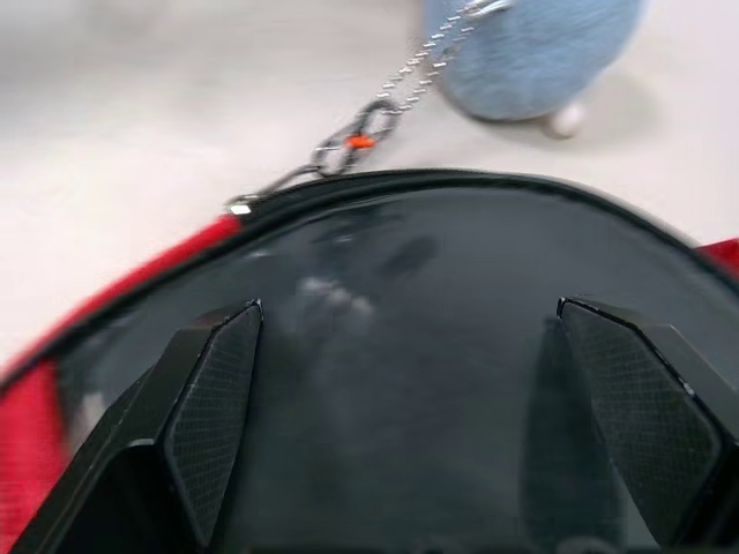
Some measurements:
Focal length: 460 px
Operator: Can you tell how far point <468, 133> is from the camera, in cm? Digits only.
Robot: 16.6
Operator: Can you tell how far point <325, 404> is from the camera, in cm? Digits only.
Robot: 9.6
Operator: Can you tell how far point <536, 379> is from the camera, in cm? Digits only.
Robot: 10.1
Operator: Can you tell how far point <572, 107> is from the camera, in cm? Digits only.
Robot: 17.2
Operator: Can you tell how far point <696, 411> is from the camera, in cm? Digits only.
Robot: 6.2
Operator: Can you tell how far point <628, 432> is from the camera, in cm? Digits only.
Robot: 7.7
